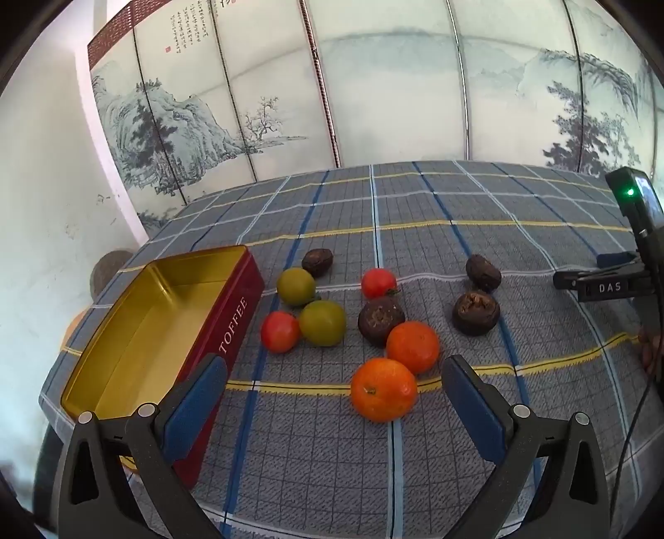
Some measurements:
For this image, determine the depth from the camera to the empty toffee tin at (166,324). Somewhere near 26.0 cm.
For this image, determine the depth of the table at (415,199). Somewhere near 37.7 cm.
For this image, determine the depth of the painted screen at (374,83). Somewhere near 65.9 cm.
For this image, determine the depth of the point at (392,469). Somewhere near 11.8 cm.
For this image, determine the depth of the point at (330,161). Somewhere near 89.5 cm.
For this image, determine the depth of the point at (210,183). Somewhere near 117.9 cm.
